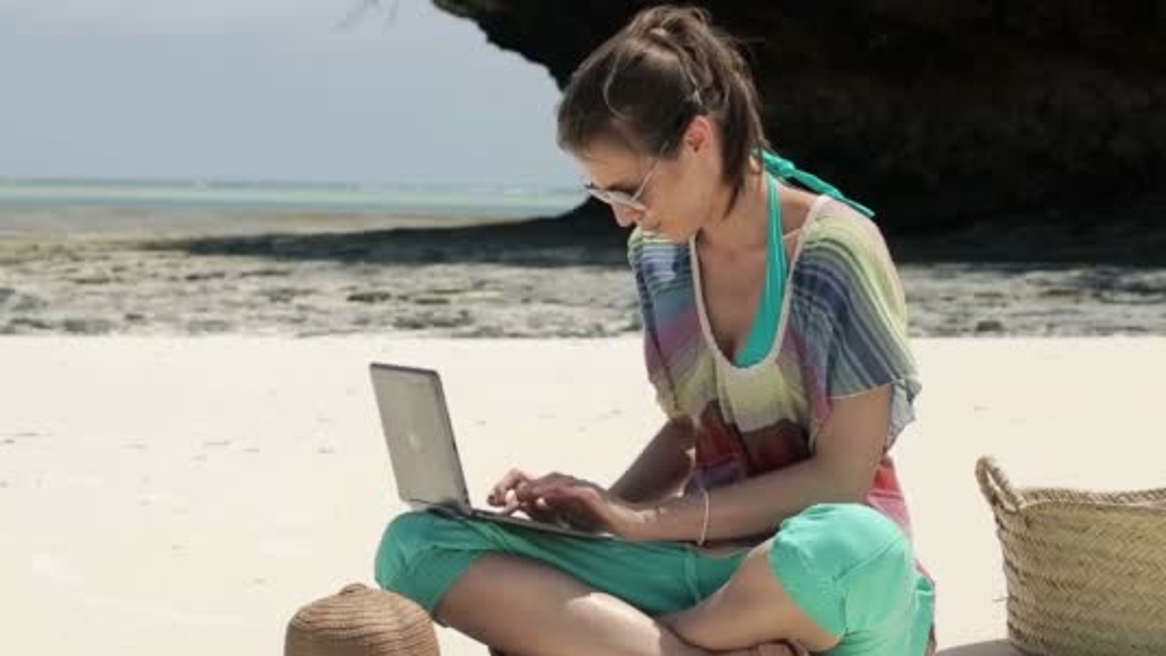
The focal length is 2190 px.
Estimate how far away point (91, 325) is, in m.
10.773
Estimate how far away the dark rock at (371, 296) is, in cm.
1263.3
